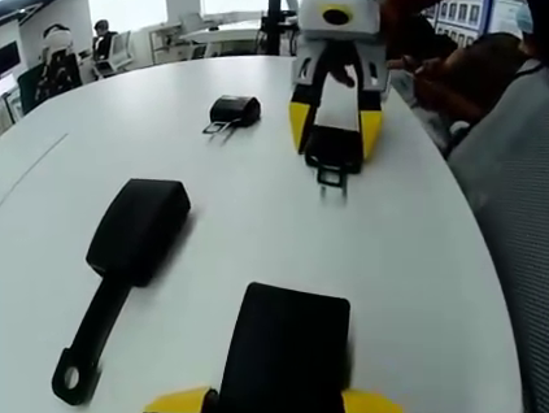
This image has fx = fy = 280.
Depth reading at pixel (225, 70) (m)? No need to be exact.

Approximately 0.52 m.

Depth reading at pixel (214, 191) (m)? No need to be exact.

Approximately 0.21 m.

Depth reading at pixel (96, 262) (m)? No need to be exact.

Approximately 0.14 m.

Depth reading at pixel (310, 40) (m)? No need to be exact.

Approximately 0.25 m.

Depth reading at pixel (278, 82) (m)? No need to be exact.

Approximately 0.44 m.

Depth reading at pixel (95, 287) (m)? No need to be exact.

Approximately 0.15 m.

